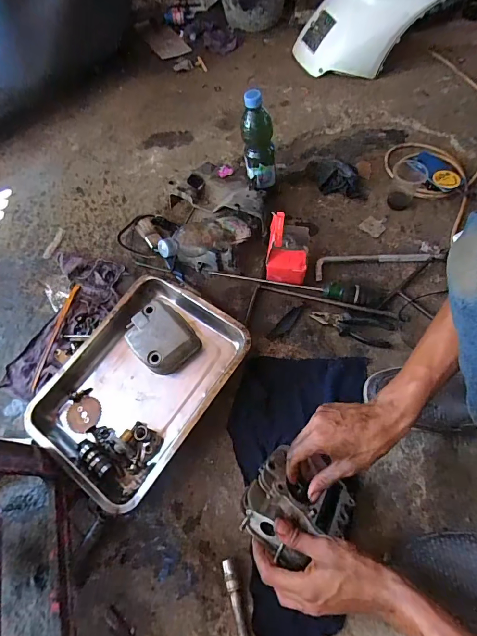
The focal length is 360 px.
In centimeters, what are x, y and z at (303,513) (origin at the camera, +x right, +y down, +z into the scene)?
(8.3, 24.8, 46.6)

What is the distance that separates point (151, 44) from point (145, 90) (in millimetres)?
256

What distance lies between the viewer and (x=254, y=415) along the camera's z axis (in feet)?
2.032

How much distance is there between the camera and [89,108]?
104.3cm

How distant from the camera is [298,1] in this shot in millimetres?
1182

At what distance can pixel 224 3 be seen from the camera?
1.158 meters

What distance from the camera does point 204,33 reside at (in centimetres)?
115.0

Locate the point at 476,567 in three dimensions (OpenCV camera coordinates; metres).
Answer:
(0.299, 0.313, 0.455)

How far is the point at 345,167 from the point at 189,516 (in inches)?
29.98

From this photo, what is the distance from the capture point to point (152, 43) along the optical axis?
1.165 metres

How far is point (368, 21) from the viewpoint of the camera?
924 millimetres

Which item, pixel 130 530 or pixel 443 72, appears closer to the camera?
pixel 130 530

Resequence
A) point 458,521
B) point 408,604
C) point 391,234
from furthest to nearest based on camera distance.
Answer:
point 391,234 → point 458,521 → point 408,604

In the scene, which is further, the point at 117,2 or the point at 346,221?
the point at 117,2

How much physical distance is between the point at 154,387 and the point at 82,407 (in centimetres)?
13.1

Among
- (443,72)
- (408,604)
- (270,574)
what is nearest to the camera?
(408,604)

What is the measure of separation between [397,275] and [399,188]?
0.727 ft

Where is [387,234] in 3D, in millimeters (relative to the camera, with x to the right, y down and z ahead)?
(331, -186, 785)

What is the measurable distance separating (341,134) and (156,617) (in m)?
1.056

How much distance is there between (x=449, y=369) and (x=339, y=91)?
0.893 meters

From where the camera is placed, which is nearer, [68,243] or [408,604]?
[408,604]

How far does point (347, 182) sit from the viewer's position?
81.7 centimetres

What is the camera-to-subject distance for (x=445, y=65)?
3.399 ft
